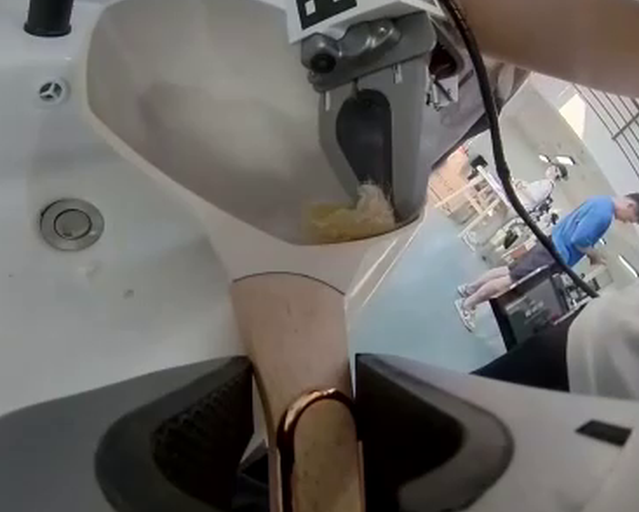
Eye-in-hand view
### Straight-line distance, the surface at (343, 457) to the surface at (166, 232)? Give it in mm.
About 237mm.

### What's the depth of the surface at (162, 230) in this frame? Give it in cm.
About 23.0cm.

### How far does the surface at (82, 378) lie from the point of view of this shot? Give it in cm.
About 14.0cm.

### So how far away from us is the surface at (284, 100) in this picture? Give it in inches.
About 10.9in.

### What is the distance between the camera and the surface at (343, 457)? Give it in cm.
About 8.5cm.

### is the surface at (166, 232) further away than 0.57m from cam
No.

